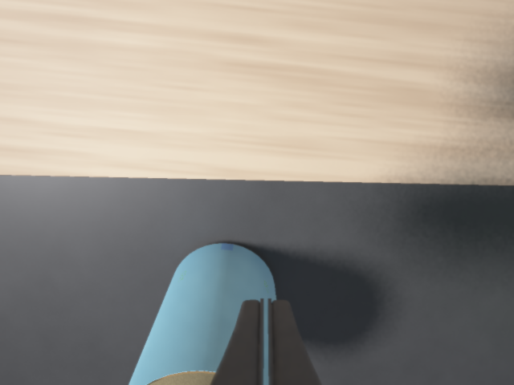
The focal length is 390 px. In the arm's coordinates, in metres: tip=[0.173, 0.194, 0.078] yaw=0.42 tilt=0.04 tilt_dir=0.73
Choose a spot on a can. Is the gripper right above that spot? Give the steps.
Can: pixel (203, 315)
Spot straight below the gripper: (258, 181)
Offset right in the picture ≈ -0.025 m
Offset up in the picture ≈ -0.039 m
Picture right, in the arm's axes = (cos(yaw), sin(yaw)) = (cos(0.42), sin(0.42)) = (0.913, 0.408)
Picture up, in the arm's axes = (-sin(yaw), cos(yaw)) = (-0.408, 0.913)
Move = offset right * picture right + offset up * picture up = -0.025 * (0.913, 0.408) + (-0.039) * (-0.408, 0.913) = (-0.007, -0.046) m
Goal = tip + move = (0.173, 0.194) + (-0.007, -0.046) = (0.166, 0.148) m
Length of the move = sqrt((-0.007)^2 + (-0.046)^2) = 0.047 m
Lined up (within 0.02 m)? 0.047 >= 0.02, so no
